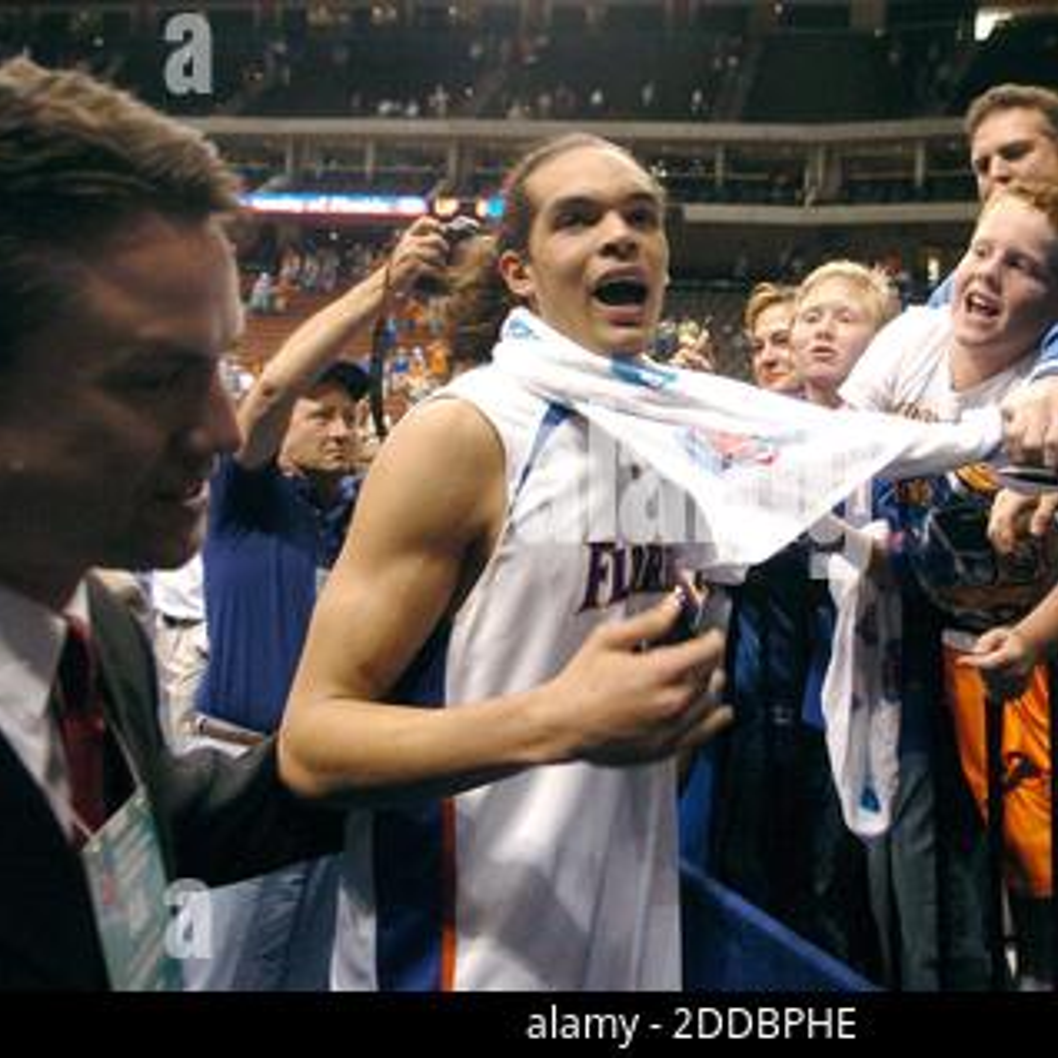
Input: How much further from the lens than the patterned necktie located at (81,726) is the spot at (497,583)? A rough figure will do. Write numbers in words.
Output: thirty-three centimetres
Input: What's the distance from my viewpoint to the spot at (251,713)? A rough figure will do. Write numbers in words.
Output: two hundred forty-six centimetres
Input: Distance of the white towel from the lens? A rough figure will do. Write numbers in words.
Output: one hundred ninety-four centimetres
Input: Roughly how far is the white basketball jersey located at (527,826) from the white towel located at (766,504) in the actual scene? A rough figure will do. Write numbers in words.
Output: forty-six centimetres
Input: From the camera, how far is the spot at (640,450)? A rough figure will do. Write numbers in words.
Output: one hundred ninety-three centimetres
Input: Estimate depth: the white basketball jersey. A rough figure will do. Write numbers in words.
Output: one hundred ninety-six centimetres
